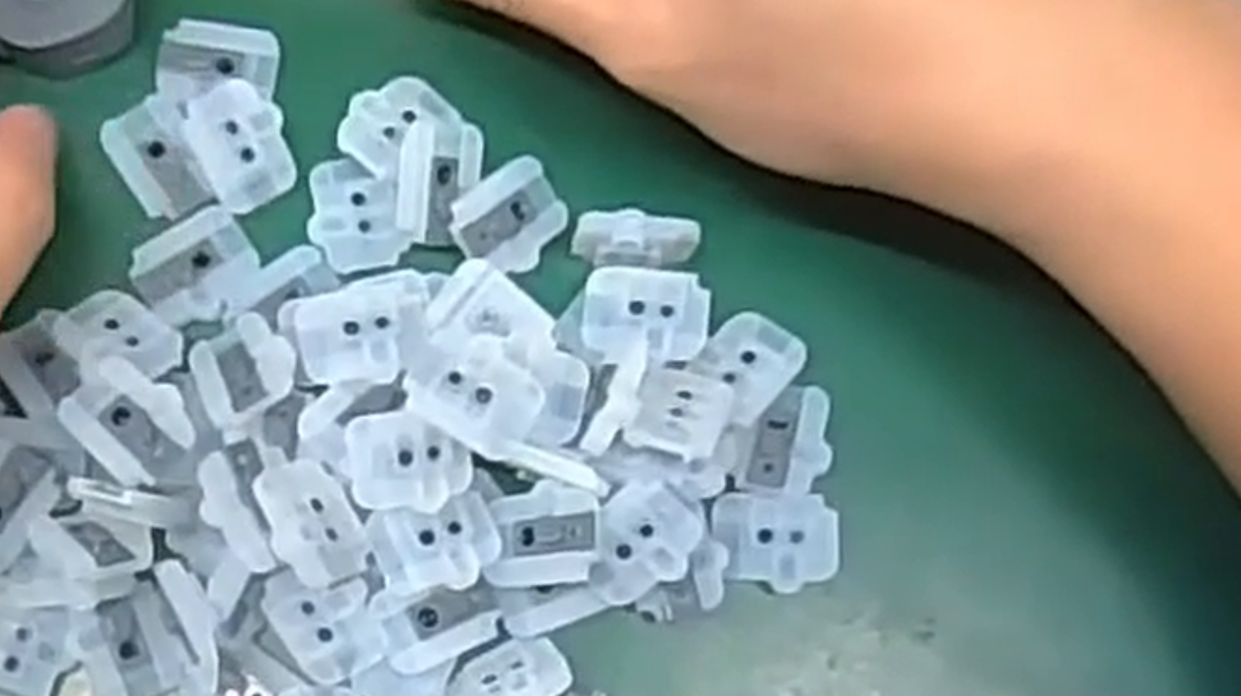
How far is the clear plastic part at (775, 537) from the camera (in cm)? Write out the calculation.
Endpoints: (711, 535), (840, 535)
True size ≈ 2.2 cm
Apparent size = 840 - 711 = 129 px
Focal length ≈ 1420 px
Depth = focal length × true size / apparent size = 1420 × 2.2 / 129 = 24.2 cm
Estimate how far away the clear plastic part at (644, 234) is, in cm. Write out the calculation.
Endpoints: (571, 237), (701, 238)
True size ≈ 2.3 cm
Apparent size = √((701 - 571)² + (238 - 237)²) = 130 px
Depth = focal length × true size / apparent size = 1420 × 2.3 / 130 = 25.1 cm
